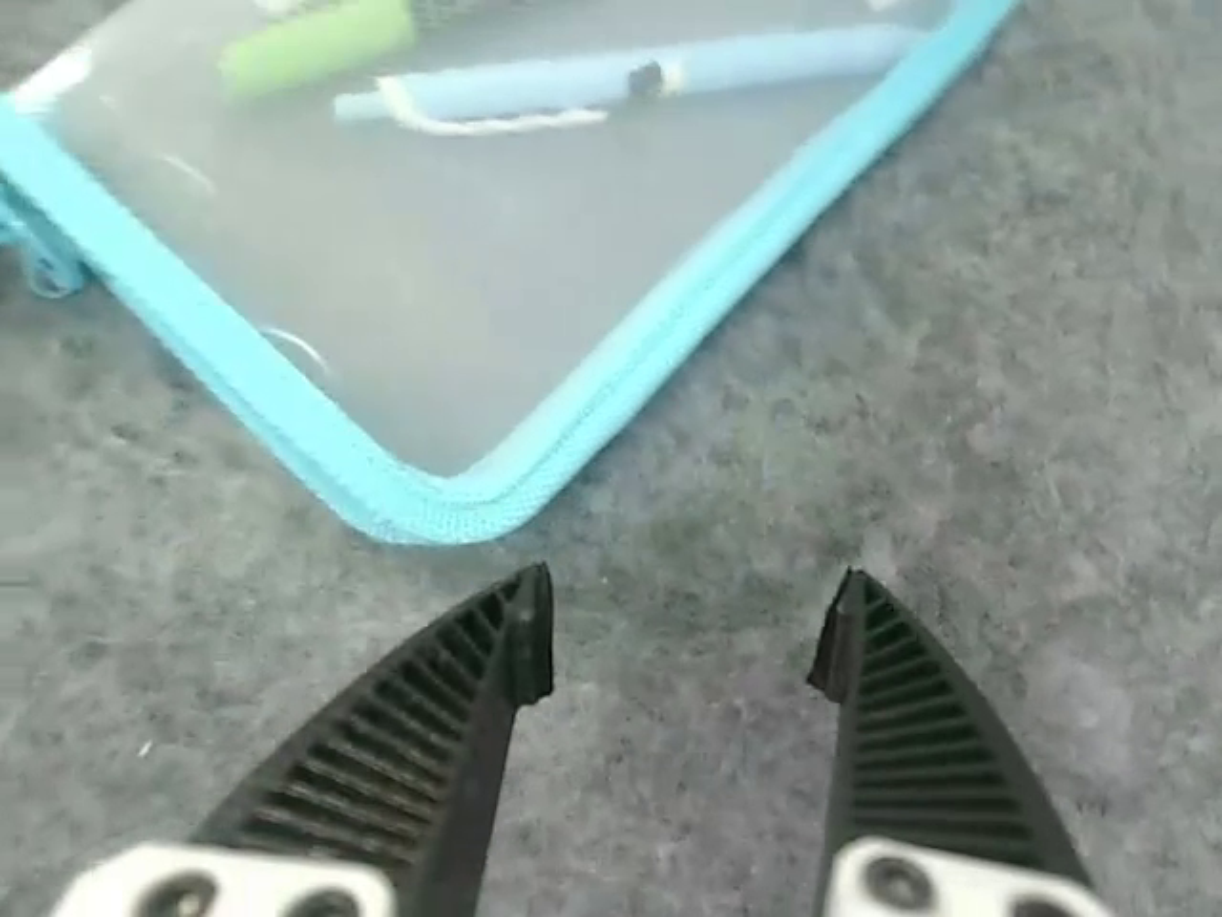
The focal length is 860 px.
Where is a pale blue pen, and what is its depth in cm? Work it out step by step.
Position in the image: (611, 79)
Edge pixels: (334, 116), (907, 52)
Apparent size = √((907 - 334)² + (116 - 52)²) = 577 px
Real size ≈ 14.3 cm
Depth = focal length × real size / apparent size = 860 × 14.3 / 577 = 21.3 cm
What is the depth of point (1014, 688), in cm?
19.8
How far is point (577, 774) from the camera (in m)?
0.176
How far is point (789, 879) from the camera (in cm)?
18.0
